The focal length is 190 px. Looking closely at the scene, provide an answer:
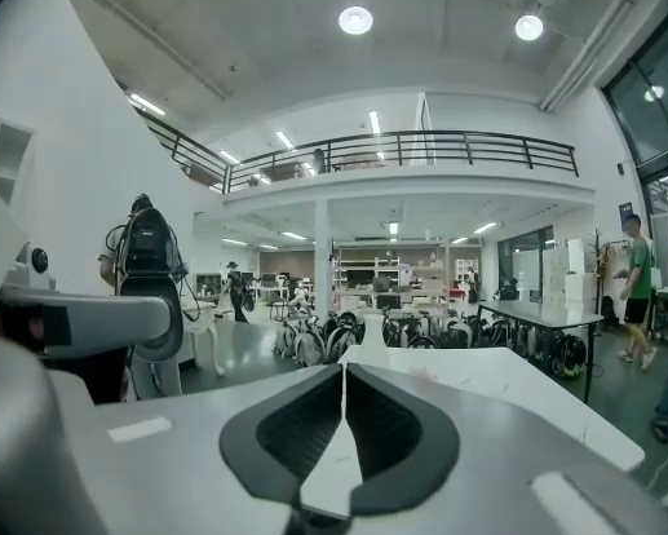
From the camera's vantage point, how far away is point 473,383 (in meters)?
0.439

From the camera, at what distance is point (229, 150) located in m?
6.141

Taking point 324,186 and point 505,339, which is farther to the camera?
point 324,186

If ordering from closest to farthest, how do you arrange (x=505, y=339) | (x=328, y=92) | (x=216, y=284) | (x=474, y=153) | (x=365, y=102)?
(x=505, y=339)
(x=474, y=153)
(x=328, y=92)
(x=365, y=102)
(x=216, y=284)

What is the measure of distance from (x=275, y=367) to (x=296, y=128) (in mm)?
6352

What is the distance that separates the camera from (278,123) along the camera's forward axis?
5.054 m

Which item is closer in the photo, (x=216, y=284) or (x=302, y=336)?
(x=302, y=336)

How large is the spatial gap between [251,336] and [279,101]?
498.3cm

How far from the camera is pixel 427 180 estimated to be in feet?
8.977

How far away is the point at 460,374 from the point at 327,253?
276.0 cm

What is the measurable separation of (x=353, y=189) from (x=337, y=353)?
8.200ft

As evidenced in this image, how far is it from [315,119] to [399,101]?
2406mm

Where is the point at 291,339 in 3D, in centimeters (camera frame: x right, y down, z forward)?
(-52.0, 85.9, 225.8)

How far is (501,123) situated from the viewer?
97.50 inches

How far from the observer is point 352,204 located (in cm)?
352.0

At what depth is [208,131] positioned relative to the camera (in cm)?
447.7

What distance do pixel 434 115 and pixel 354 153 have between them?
5.968ft

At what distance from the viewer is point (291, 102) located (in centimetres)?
363.9

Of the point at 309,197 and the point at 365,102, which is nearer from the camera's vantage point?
the point at 309,197

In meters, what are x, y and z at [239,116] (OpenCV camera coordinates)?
(-2.486, -3.836, 4.077)

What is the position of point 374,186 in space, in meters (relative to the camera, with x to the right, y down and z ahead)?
(0.637, -1.319, 2.996)

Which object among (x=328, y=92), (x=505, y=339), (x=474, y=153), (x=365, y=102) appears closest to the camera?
(x=505, y=339)

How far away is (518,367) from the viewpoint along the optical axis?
446mm
